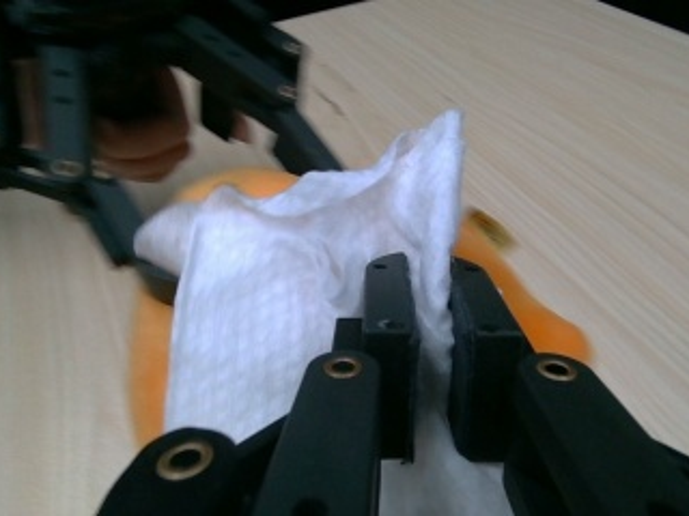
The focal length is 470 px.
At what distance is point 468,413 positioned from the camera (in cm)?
7.6

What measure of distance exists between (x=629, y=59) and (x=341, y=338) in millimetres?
432

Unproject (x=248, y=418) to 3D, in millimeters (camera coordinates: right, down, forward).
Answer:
(-19, 32, 95)

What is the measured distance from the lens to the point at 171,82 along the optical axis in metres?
0.20

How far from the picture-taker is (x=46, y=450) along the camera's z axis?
0.19 m

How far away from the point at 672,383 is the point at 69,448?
24.9 centimetres

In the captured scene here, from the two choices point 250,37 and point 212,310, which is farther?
point 250,37

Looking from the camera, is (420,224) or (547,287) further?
(547,287)

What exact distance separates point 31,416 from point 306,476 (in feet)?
0.68

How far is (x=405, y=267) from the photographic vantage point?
9.6 cm

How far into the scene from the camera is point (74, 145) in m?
0.14

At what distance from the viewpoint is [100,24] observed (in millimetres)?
157

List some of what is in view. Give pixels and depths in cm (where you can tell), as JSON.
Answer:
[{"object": "white wipe", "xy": [272, 291], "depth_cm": 11.2}, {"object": "plush", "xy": [522, 312]}]

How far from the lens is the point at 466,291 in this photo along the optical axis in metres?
0.09

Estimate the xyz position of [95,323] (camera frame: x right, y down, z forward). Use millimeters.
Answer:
(-121, 32, 236)

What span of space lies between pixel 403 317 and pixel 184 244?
0.230 feet

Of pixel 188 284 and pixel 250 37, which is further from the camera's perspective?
pixel 250 37

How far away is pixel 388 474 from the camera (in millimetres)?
84
